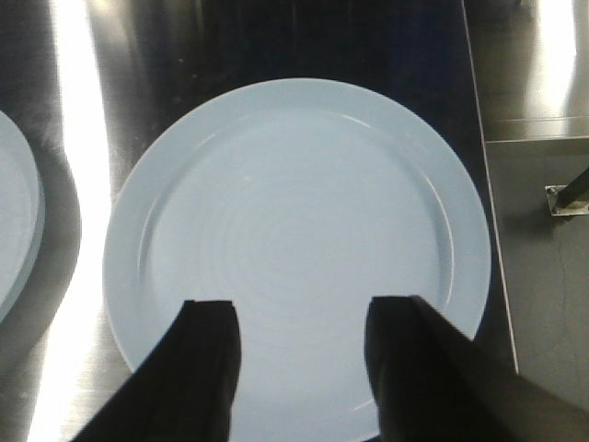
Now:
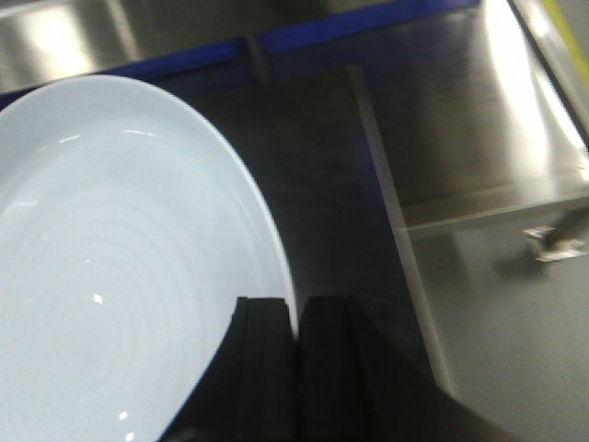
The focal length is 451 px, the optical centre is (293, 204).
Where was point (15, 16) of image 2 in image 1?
out of view
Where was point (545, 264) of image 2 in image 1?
[556, 222]
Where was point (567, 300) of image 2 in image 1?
[572, 259]
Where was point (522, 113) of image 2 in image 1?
[565, 52]
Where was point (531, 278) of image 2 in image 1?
[539, 233]
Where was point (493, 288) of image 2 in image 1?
[500, 238]
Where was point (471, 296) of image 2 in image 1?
hidden
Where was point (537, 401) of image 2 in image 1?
[525, 348]
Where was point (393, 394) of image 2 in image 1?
on the gripper
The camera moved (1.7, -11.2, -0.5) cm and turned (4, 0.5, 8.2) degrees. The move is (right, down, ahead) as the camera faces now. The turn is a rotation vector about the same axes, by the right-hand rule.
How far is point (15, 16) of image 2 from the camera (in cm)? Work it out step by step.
Match in image 1: out of view, so can't triangulate
Estimated depth ≈ 30.5 cm
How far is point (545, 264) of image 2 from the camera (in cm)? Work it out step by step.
Match in image 1: (556, 222)
Lens distortion: small
With the camera's turn undone = (556, 222) rotated by (-4, -0.5, -8.2) degrees = (553, 216)
Shift in y = 216 − 264 = -48 px
Pixels from centre = 216 − 204 = 12 px
Depth = (focal length × move down − pixels from centre × move ahead) ÷ shift = (451 × (-11.2) − 12 × (-0.5)) ÷ (-48) = (-5051.2 − (-6)) ÷ (-48) = -5045.2 ÷ (-48) = 105.1 cm
